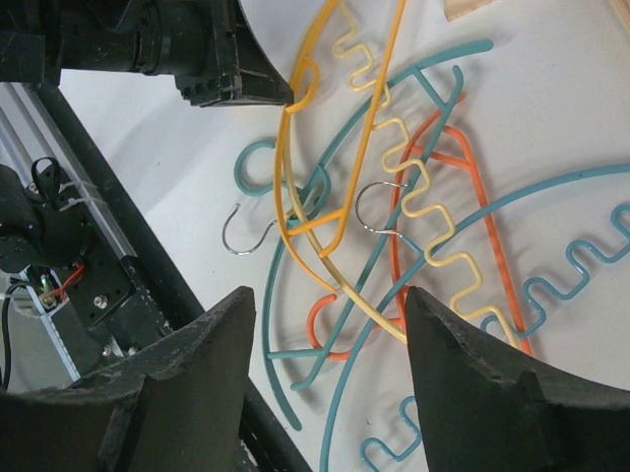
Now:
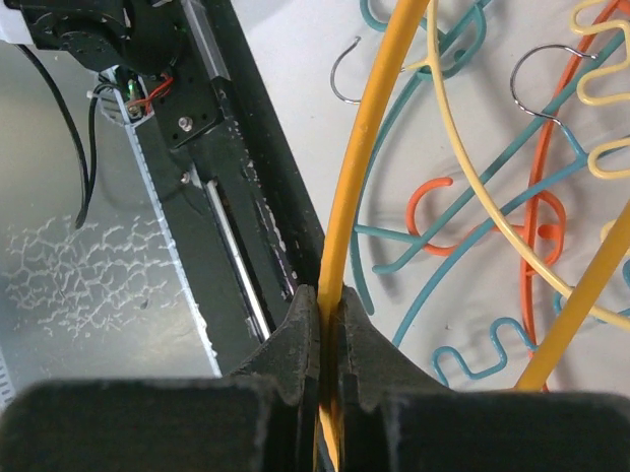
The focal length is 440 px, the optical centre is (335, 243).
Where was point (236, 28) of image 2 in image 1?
[136, 214]
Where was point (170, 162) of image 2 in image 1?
[89, 340]
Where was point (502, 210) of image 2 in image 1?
[377, 308]
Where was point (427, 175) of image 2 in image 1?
[316, 296]
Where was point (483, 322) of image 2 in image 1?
[395, 408]
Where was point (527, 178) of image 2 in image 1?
[391, 279]
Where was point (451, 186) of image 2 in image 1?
[337, 300]
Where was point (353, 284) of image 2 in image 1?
[276, 407]
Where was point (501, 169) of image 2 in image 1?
[369, 277]
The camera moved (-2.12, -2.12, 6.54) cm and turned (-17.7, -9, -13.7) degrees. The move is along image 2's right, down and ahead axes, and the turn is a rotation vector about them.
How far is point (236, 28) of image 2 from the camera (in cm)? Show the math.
In image 1: (136, 214)
Lens distortion: small
With the camera's turn undone = (136, 214) rotated by (17.7, 9, 13.7) degrees = (230, 36)
Parallax in y = 36 - 28 = 8 px, too small to triangulate
Depth ≈ 41.9 cm
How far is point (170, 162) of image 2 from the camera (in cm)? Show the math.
In image 1: (89, 340)
Lens distortion: small
With the camera's turn undone = (89, 340) rotated by (17.7, 9, 13.7) degrees = (174, 153)
Parallax in y = 153 - 162 = -9 px, too small to triangulate
Depth ≈ 44.8 cm
